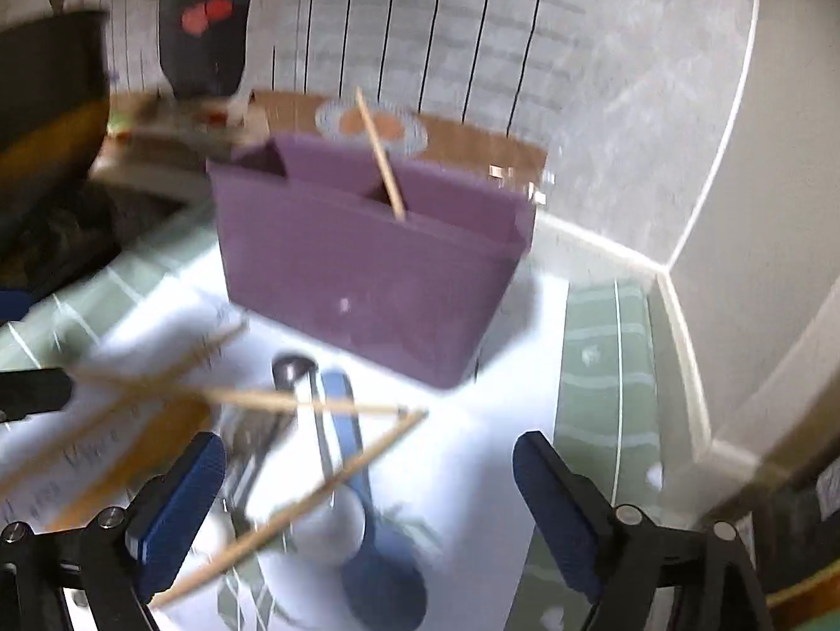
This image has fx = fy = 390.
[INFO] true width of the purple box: 0.113 m
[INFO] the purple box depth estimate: 0.209 m
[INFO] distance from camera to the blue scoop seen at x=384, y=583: 0.149 m
